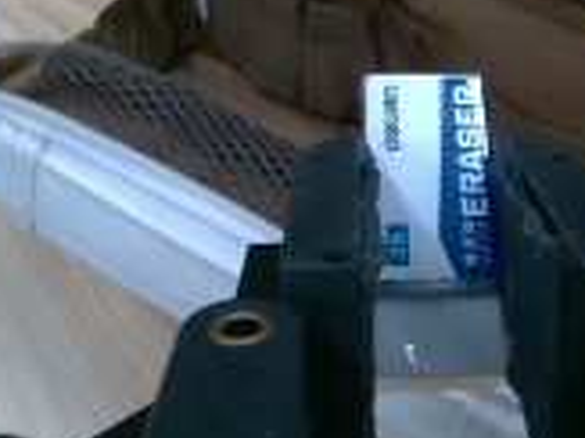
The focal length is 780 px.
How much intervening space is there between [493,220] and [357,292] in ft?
0.097

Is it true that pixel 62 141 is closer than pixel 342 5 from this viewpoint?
Yes

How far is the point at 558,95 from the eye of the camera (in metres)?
0.205

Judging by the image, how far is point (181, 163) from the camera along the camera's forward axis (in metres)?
0.210

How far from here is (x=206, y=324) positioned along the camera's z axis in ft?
0.234

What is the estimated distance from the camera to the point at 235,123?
0.703 ft

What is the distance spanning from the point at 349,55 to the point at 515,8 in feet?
0.202

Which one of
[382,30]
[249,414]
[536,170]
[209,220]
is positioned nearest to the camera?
[249,414]

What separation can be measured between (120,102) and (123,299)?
7.1 cm

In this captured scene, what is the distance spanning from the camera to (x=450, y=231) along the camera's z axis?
9.6 centimetres

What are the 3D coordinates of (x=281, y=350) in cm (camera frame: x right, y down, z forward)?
(-0.1, 1.1, 6.7)

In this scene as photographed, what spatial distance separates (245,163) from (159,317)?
7.4 cm

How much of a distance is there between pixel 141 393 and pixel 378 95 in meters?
0.164

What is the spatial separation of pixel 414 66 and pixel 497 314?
0.150m

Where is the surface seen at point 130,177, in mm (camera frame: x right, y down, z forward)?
(-36, -10, 182)

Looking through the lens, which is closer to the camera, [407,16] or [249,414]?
[249,414]

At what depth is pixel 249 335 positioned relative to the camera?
72 mm

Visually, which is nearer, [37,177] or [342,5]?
[37,177]

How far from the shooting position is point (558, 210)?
7.9 cm

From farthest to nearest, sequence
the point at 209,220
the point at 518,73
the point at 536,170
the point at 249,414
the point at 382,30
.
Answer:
the point at 382,30 → the point at 518,73 → the point at 209,220 → the point at 536,170 → the point at 249,414

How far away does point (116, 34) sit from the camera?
10.37 inches

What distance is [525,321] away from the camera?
0.084 m

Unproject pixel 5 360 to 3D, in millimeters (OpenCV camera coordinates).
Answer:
(-87, 43, 254)
